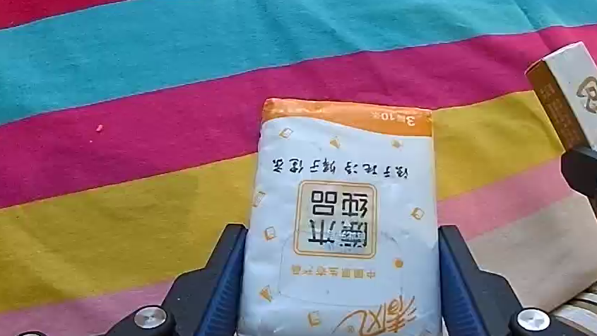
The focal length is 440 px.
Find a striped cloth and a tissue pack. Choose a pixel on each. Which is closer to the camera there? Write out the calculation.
Striped cloth: at (205, 26), depth ≈ 21.4 cm
Tissue pack: at (343, 233), depth ≈ 10.4 cm
Depths: 10.4 < 21.4
Closer: tissue pack
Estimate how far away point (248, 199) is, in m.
0.176
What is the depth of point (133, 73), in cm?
19.2
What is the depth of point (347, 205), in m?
0.108
